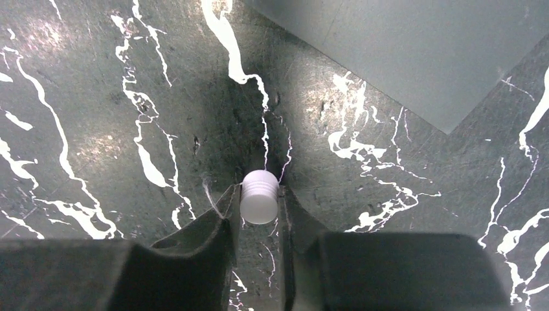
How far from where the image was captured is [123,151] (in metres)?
0.14

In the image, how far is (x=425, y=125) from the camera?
140 millimetres

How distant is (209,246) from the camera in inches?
2.74

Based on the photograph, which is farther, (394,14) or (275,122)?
(275,122)

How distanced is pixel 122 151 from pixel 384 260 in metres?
0.14

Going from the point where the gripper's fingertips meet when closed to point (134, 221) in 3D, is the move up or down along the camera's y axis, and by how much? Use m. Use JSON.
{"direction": "down", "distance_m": 0.020}

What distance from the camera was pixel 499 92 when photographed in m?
0.13

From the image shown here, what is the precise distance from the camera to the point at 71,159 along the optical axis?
145 mm

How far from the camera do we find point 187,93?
5.08 inches

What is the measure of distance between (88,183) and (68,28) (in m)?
0.08

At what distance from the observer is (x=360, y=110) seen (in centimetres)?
13.5

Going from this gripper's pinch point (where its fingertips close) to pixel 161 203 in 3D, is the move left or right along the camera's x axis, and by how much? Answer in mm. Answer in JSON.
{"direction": "left", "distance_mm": 57}

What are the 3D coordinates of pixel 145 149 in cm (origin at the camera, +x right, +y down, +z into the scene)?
(-6.6, -0.4, 14.3)

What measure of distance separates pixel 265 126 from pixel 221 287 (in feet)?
0.28

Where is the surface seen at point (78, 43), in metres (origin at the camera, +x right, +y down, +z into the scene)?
(-0.083, -0.049, 0.118)

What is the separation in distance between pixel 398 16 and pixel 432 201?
11.3 cm

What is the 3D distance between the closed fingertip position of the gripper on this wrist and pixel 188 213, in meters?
0.05

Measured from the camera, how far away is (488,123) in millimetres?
140

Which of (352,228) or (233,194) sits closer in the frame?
(233,194)

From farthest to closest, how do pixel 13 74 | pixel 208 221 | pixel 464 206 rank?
1. pixel 464 206
2. pixel 13 74
3. pixel 208 221

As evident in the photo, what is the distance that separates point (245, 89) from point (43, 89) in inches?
3.62

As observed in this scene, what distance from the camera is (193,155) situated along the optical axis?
0.14m

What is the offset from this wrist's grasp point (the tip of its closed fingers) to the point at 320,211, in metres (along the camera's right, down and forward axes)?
(0.034, 0.014, 0.016)

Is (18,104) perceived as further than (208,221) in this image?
Yes

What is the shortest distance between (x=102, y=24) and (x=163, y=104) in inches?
1.54

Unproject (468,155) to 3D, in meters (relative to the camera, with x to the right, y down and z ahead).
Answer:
(0.104, -0.001, 0.149)

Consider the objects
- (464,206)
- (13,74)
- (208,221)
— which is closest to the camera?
(208,221)
